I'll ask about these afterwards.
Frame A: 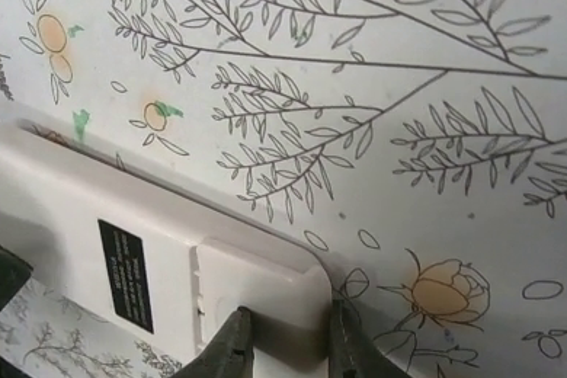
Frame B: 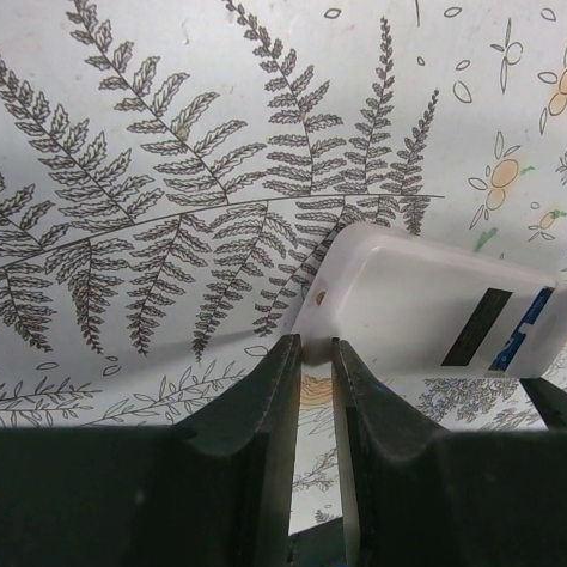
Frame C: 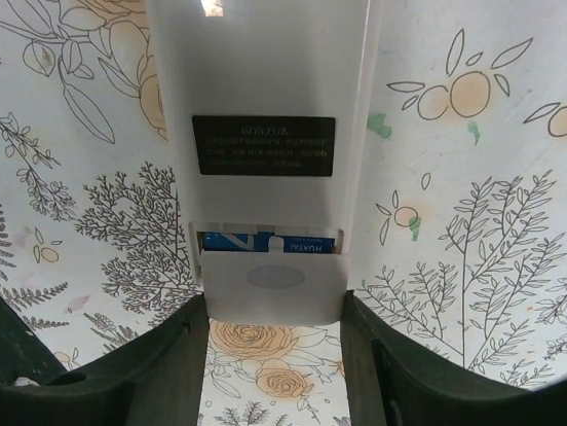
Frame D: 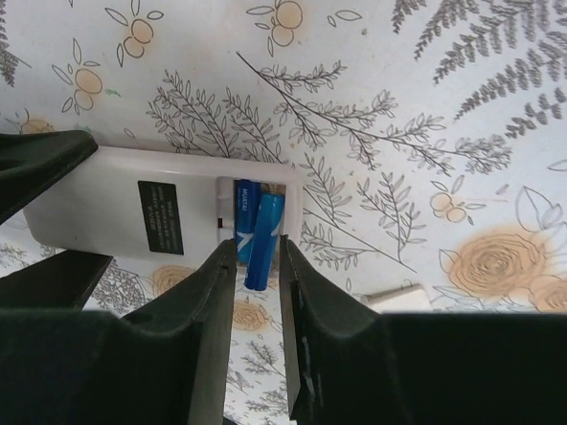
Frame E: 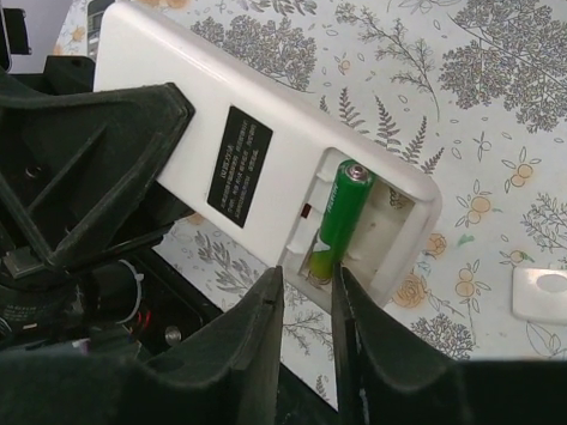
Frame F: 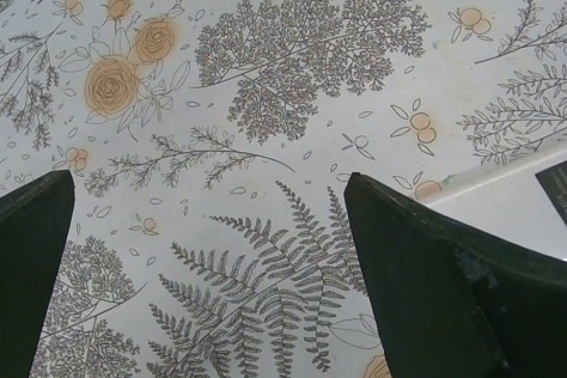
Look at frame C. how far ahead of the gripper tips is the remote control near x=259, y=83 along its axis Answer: 12 mm forward.
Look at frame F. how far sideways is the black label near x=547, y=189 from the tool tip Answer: It comes to 149 mm right.
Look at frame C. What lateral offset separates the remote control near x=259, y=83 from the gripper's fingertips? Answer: Just about 4 mm left.
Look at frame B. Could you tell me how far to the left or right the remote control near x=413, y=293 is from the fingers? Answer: It's 32 mm right.
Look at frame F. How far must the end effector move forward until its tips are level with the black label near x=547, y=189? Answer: The black label near x=547, y=189: 30 mm.
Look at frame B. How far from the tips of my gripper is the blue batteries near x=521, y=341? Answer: The fingertips are 101 mm from the blue batteries near x=521, y=341.
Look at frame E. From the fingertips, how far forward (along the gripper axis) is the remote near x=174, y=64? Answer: 51 mm ahead.
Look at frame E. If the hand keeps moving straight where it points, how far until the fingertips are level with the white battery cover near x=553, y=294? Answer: 77 mm or so.
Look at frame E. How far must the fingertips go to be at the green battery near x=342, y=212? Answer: roughly 29 mm
